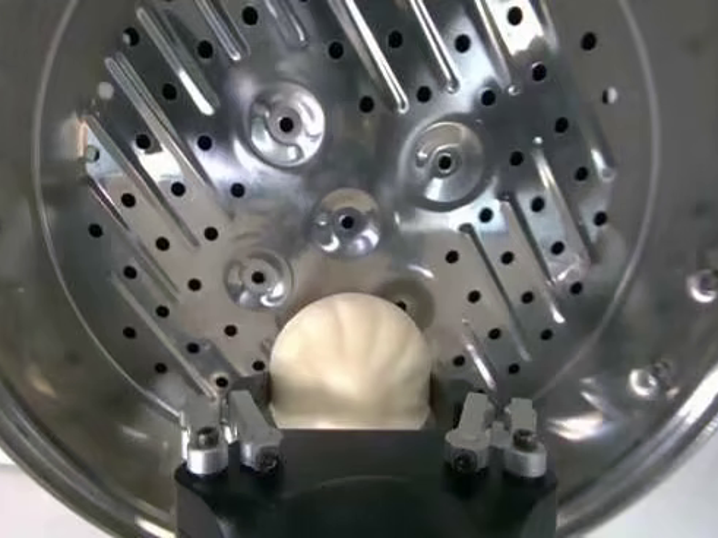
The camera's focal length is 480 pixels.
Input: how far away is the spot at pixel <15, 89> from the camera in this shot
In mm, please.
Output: Estimated at 172 millimetres.
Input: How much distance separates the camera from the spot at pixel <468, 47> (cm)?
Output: The spot at pixel <468, 47> sits about 20.1 centimetres away.
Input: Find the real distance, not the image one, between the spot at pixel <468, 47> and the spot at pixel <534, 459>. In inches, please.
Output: It comes to 6.3 inches.
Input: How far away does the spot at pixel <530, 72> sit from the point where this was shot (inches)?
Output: Estimated at 8.2 inches.
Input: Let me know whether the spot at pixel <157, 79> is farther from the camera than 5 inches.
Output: yes
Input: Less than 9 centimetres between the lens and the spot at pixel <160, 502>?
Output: no
